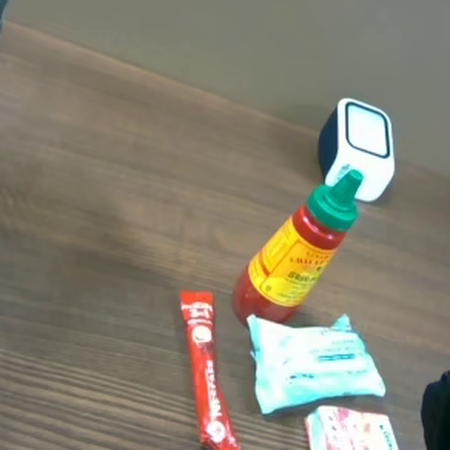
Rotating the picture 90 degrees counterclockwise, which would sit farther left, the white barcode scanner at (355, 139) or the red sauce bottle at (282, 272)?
The white barcode scanner.
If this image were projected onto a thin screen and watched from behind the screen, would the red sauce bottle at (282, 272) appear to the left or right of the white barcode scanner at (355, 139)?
Right.
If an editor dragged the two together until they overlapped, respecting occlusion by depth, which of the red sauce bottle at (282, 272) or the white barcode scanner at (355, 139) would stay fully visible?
The red sauce bottle.
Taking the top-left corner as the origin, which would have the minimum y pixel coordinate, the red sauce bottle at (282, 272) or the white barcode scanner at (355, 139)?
The white barcode scanner.
